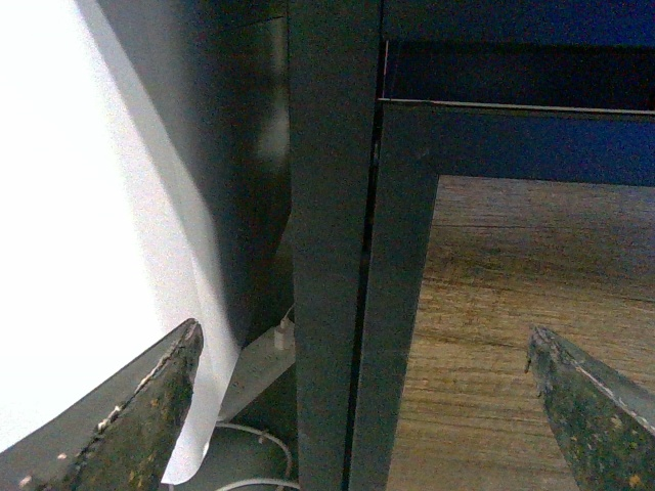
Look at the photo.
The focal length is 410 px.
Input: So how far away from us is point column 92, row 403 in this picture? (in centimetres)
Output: 6.9 cm
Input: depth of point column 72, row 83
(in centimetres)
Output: 14.6 cm
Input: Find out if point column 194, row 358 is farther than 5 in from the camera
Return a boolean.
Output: false
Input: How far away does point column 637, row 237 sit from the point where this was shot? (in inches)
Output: 7.2 in
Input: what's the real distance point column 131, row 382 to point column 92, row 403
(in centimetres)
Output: 0.7 cm
